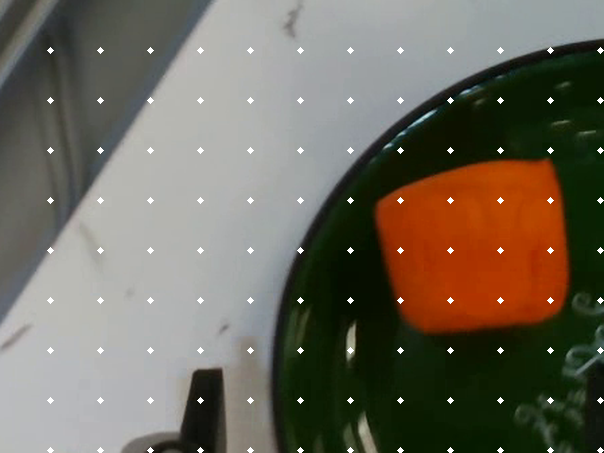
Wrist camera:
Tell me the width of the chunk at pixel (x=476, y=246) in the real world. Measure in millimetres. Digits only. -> 59
